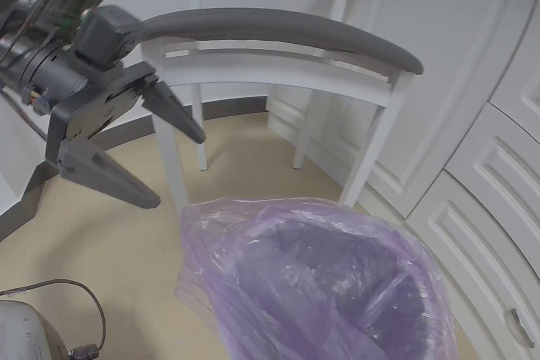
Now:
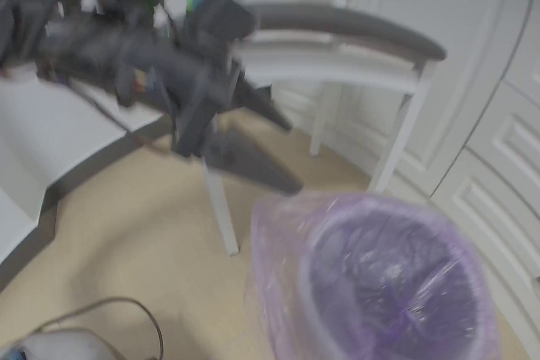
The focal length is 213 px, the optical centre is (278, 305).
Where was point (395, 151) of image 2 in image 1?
[365, 165]
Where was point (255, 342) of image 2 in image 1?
[201, 345]
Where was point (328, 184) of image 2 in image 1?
[305, 196]
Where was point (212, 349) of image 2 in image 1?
[157, 346]
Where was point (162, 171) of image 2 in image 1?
[147, 164]
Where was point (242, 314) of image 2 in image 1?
[192, 315]
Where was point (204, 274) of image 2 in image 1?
[163, 270]
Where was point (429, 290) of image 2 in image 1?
[376, 308]
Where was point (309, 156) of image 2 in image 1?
[293, 168]
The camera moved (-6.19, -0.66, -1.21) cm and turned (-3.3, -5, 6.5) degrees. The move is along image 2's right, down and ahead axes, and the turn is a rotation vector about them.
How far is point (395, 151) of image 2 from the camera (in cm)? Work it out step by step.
Match in image 1: (365, 165)
Lens distortion: too large to triangulate
Depth ≈ 31.4 cm
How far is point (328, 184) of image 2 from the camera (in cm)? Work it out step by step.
Match in image 1: (305, 196)
Lens distortion: too large to triangulate
Depth ≈ 61.6 cm
